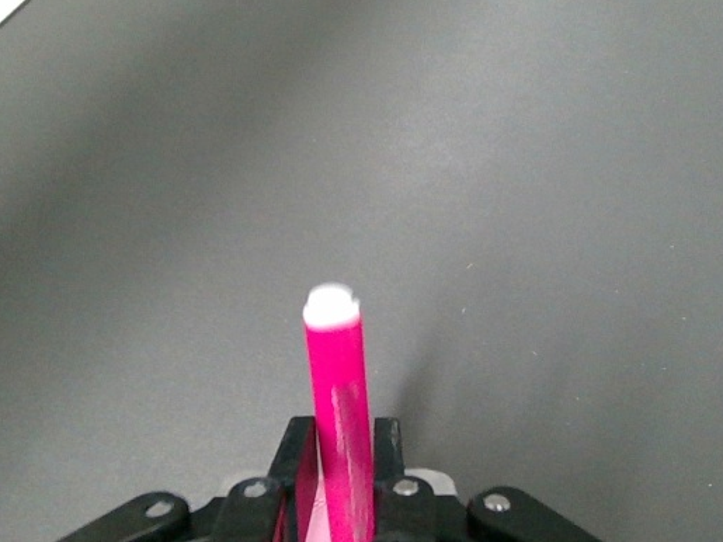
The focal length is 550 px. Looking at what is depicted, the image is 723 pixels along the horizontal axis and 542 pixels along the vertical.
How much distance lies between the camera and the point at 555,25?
38.4cm

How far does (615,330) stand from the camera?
295mm

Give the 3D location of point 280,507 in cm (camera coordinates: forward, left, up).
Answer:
(11.5, 1.7, -5.0)

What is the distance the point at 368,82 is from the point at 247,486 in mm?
296

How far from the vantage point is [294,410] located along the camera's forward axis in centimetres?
27.5

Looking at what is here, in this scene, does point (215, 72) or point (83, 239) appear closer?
point (83, 239)

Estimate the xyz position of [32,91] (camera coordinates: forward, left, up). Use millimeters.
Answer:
(349, 209, 114)

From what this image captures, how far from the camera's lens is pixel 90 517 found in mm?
255

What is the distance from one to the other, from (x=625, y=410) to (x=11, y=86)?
414mm

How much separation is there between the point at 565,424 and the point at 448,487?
137 mm

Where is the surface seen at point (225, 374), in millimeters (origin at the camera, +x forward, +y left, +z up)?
(282, 70, -53)

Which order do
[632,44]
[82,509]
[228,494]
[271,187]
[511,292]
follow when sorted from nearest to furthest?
[228,494], [82,509], [511,292], [271,187], [632,44]

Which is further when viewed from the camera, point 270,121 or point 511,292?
point 270,121

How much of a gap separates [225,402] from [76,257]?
119 mm

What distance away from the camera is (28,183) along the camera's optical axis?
32.3cm

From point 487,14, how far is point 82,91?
0.922 feet

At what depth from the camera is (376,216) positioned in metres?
0.320

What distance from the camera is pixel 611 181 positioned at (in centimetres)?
33.4

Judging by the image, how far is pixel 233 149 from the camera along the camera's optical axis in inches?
13.23

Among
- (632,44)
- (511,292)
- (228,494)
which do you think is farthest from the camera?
(632,44)

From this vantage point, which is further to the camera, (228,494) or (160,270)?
(160,270)

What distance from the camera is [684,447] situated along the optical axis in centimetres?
27.1
